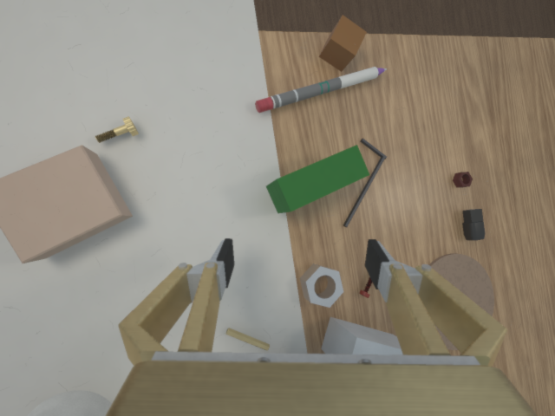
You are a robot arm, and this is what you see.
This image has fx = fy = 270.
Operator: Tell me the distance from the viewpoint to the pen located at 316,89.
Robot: It's 24.8cm away.
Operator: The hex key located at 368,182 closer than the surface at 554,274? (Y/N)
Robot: Y
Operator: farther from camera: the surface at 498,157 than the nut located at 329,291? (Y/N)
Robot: Y
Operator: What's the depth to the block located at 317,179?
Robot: 21.0cm from the camera.
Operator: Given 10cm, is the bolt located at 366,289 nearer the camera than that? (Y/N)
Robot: N
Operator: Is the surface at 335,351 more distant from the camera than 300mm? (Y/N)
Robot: N
